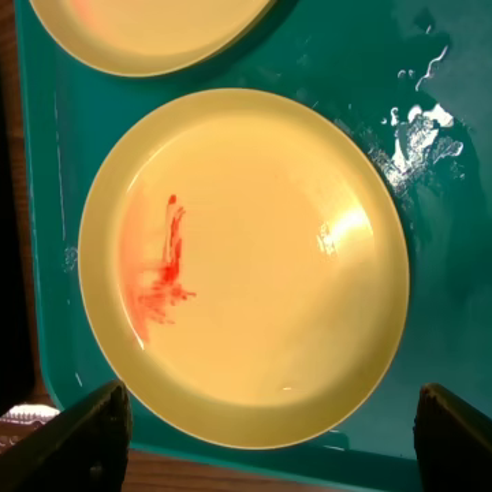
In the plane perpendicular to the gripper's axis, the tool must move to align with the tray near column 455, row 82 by 8.2 cm right and 5.5 cm up.
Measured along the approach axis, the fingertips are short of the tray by 14.0 cm.
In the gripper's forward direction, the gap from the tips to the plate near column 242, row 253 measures 14.5 cm.
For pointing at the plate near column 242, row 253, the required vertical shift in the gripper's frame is down.
